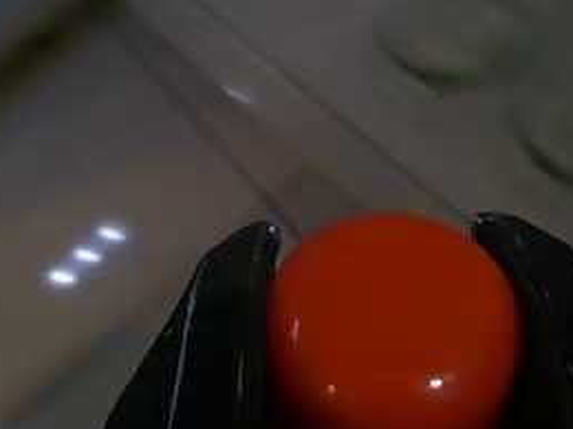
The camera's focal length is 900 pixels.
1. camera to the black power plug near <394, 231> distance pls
Black power plug not found.
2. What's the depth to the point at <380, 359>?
8.1 centimeters.
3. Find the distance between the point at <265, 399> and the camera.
8.2 centimeters.
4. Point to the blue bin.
Not in the image.
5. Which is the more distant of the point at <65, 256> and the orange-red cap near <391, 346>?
The point at <65, 256>.
